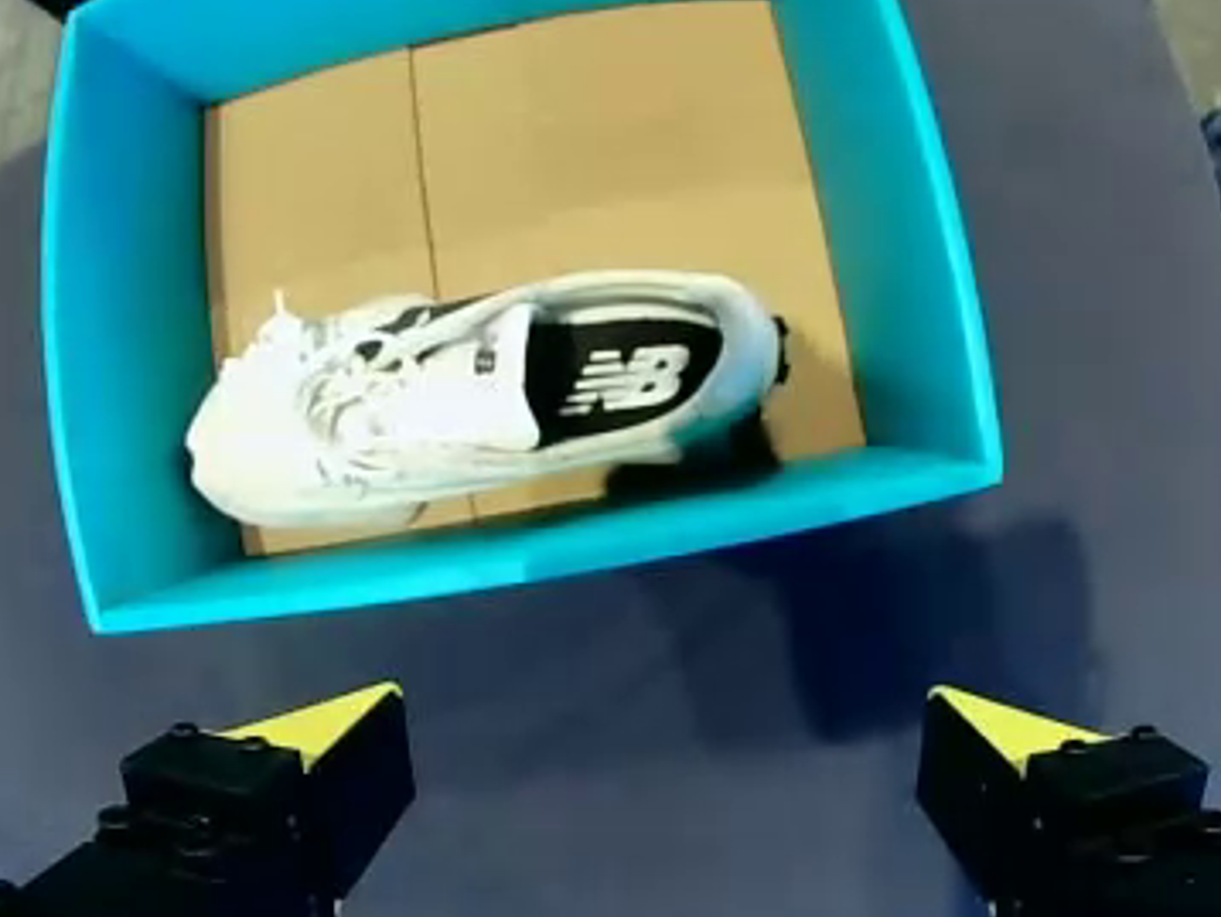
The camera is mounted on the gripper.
Q1. Looking at the gripper camera image, is the shoe narrower than 3.8 centimeters?
A1. no

Q2. Assuming the camera doesn't move, which way should the shoe be pushed sideways so it sits in the horizontal centre of the image?
A2. right

